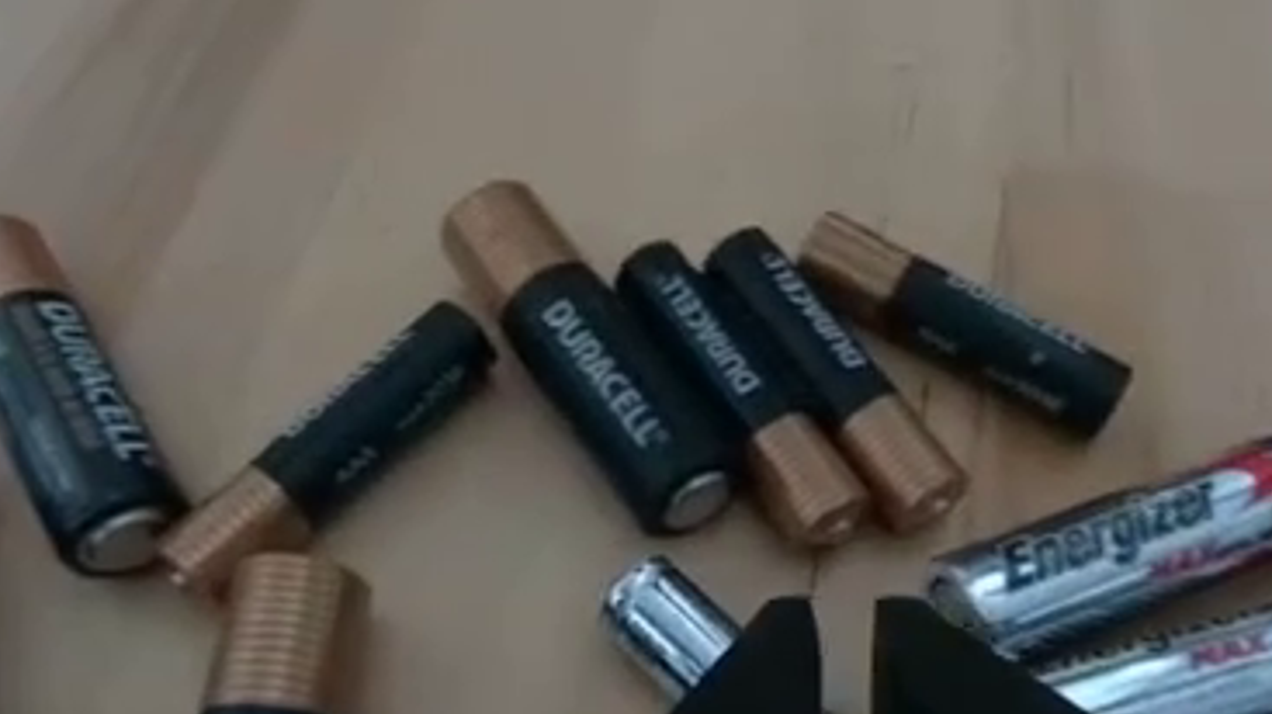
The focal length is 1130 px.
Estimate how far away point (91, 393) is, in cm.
12.1
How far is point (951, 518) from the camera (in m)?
0.130
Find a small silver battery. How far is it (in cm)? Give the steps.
Position in the image: (1055, 580)
Edge pixels: (1130, 490), (1169, 598)
Size in pixels = √((1169 − 1130)² + (598 − 490)²) = 115 px
True size ≈ 1.2 cm
Distance from the camera = focal length × true size / size in pixels = 1130 × 1.2 / 115 = 11.8 cm
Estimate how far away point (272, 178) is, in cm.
15.4
